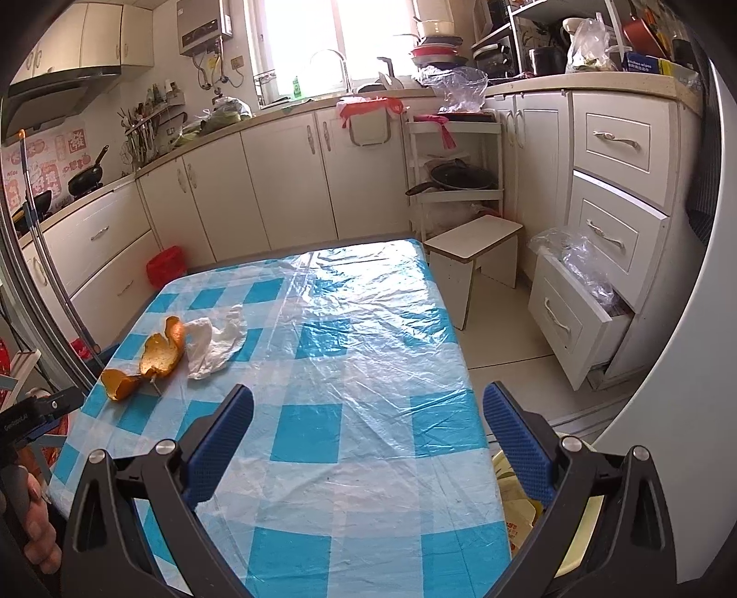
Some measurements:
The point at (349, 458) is 0 mm above the table.
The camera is 194 mm above the table.
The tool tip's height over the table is 88 mm.
